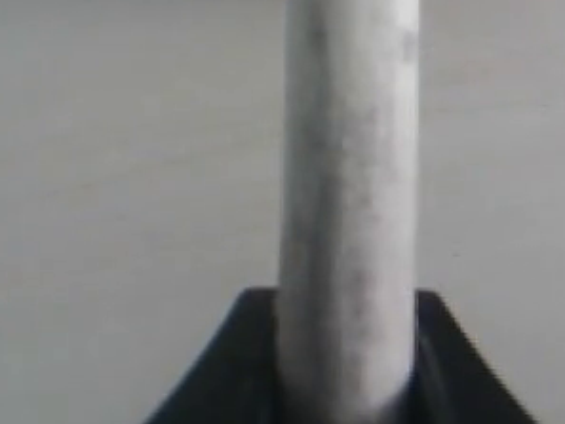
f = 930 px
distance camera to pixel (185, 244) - 31.7 cm
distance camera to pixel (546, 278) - 32.3 cm
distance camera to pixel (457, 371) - 9.5 cm
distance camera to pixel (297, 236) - 9.3 cm
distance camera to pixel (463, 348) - 10.0 cm
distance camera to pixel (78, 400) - 31.3 cm
